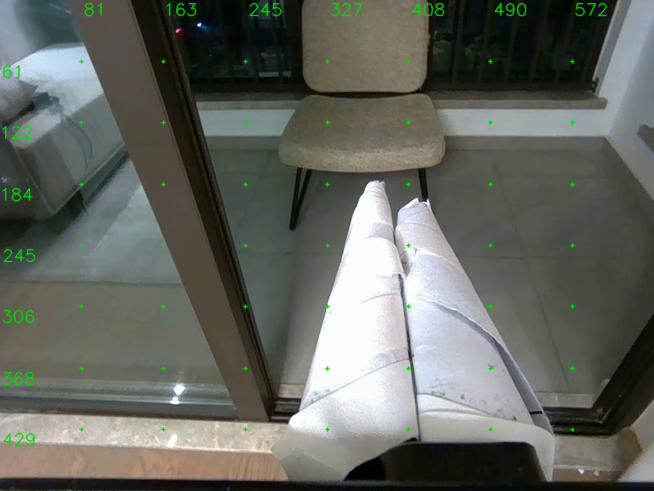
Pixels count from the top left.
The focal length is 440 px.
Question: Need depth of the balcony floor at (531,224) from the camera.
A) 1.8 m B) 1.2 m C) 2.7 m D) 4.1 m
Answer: A

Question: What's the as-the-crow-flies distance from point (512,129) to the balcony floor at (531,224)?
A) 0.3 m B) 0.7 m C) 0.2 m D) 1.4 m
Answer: B

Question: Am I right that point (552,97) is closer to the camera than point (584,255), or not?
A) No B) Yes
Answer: A

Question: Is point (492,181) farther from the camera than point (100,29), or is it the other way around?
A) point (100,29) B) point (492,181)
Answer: B

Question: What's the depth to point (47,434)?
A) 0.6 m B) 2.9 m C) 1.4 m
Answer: C

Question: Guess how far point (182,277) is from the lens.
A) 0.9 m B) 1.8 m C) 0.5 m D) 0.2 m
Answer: A

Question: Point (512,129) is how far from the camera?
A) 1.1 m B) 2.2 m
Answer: B

